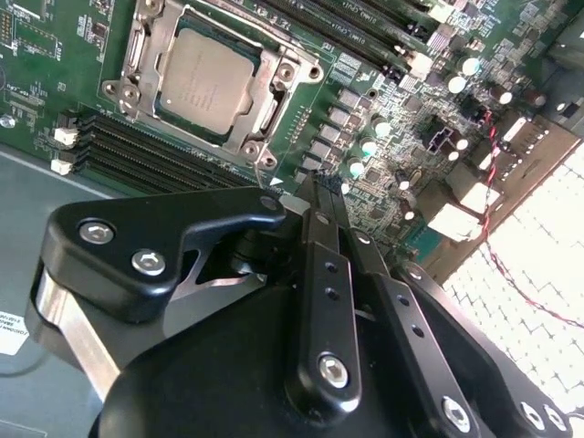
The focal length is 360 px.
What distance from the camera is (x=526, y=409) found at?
0.078m

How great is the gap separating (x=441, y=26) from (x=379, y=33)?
0.027m

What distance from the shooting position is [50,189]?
209 millimetres

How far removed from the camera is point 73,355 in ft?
0.256

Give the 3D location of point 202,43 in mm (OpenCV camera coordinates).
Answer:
(-42, -83, 171)

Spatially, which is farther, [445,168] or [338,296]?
[445,168]

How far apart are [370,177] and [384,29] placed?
0.078 metres

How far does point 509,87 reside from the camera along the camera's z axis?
0.181 metres

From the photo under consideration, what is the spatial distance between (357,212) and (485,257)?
0.251 feet

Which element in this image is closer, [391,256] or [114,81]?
[114,81]

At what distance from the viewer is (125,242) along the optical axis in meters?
0.074

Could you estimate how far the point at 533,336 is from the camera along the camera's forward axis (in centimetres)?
14.5

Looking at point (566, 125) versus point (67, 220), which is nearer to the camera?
point (67, 220)

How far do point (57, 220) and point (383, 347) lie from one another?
74 millimetres

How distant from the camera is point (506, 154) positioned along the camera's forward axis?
187 mm

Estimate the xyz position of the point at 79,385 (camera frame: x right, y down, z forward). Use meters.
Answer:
(-0.083, 0.066, 0.140)

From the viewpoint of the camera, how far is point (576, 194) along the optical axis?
0.505 feet
